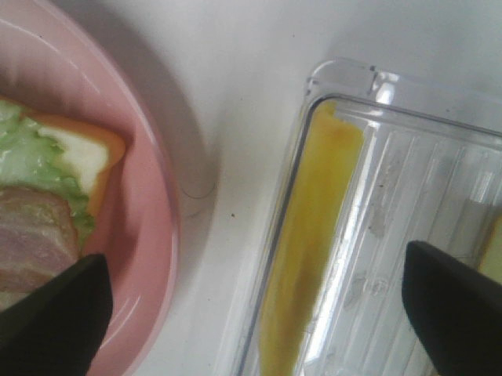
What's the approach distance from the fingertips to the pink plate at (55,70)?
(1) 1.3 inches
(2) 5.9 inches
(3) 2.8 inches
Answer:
(3)
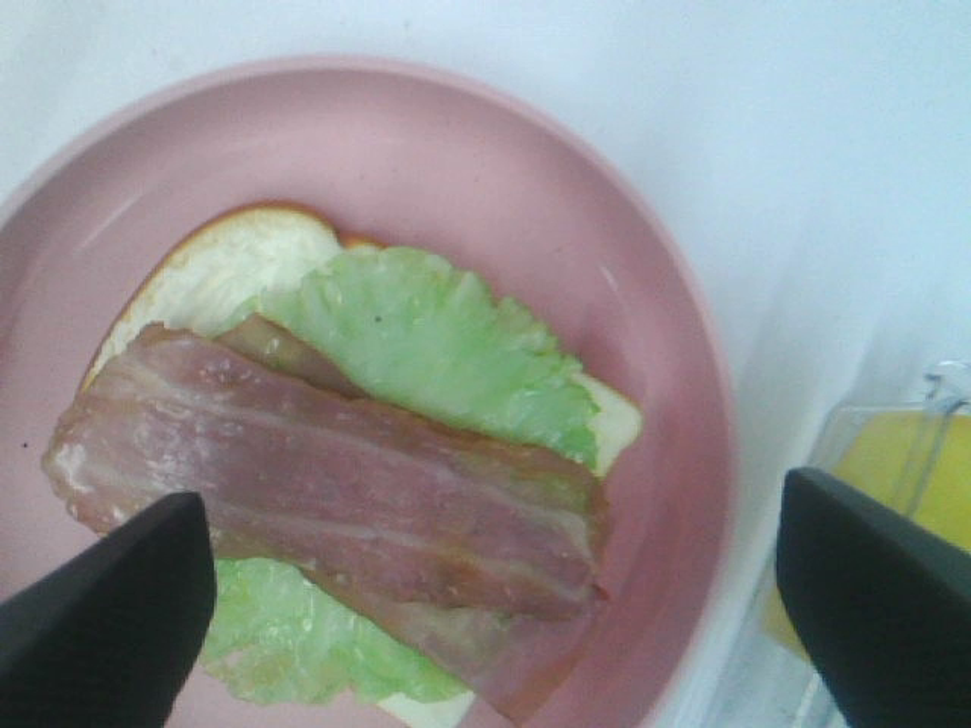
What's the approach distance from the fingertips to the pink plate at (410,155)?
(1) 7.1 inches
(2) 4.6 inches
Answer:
(2)
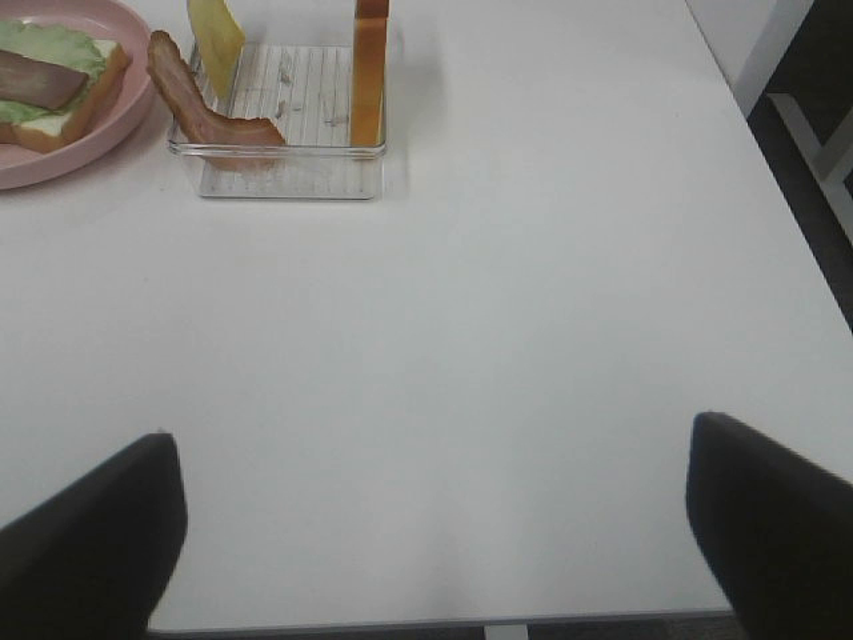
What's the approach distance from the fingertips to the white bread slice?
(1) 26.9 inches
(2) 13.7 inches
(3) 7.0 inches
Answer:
(2)
